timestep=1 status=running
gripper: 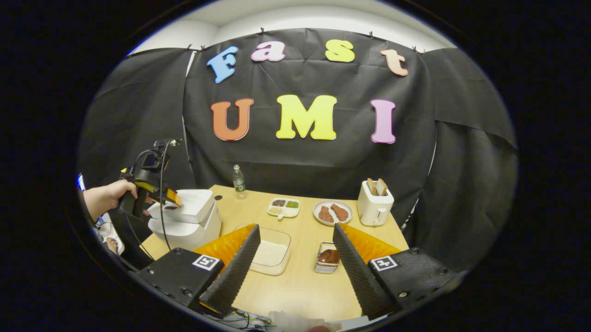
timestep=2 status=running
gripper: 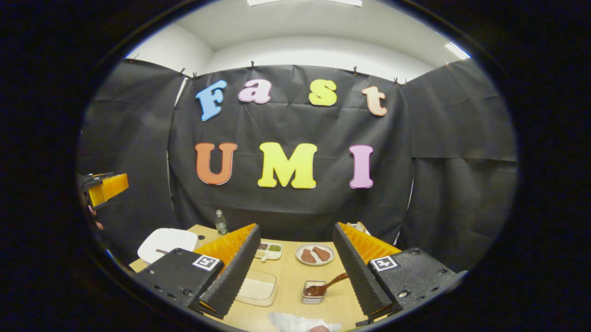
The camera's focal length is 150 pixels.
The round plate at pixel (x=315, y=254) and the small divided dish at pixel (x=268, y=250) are 24.3 centimetres apart.
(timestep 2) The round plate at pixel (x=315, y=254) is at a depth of 64.9 centimetres.
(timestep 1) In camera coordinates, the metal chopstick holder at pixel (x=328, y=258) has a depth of 36.2 centimetres.
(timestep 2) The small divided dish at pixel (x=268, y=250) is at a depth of 67.3 centimetres.
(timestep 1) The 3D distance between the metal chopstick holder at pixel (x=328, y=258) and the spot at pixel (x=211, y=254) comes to 40.0 centimetres.
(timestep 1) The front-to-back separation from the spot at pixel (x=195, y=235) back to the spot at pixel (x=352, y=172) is 57.9 centimetres.
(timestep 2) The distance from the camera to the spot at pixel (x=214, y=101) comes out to 86.5 centimetres.
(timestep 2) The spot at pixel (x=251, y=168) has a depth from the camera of 89.1 centimetres.
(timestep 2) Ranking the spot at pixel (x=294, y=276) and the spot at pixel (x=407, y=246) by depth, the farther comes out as the spot at pixel (x=407, y=246).
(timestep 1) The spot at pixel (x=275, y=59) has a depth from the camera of 72.3 centimetres.
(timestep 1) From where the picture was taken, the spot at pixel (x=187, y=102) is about 72.7 centimetres away.
